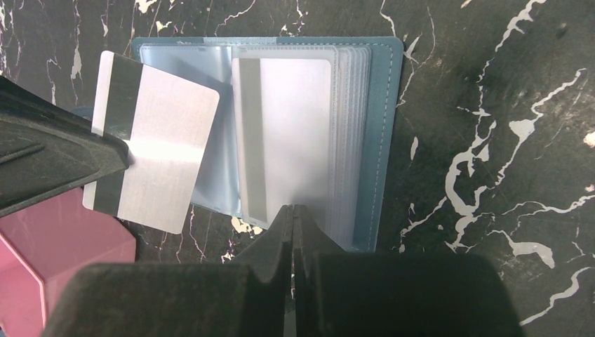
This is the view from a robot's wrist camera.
How far is the spot at (390, 53) from me, looking through this camera? Round it. Say it as you would aloud.

Thirteen centimetres

What distance is the spot at (503, 187) from the camera at? Round it. Say it as you would aloud.

Twelve centimetres

Distance from camera to the spot at (408, 166): does it exceed 9 centimetres? (Y/N)

Y

From the camera, how far is the spot at (577, 190)? Round it. Say it as you would aloud.

Eleven centimetres

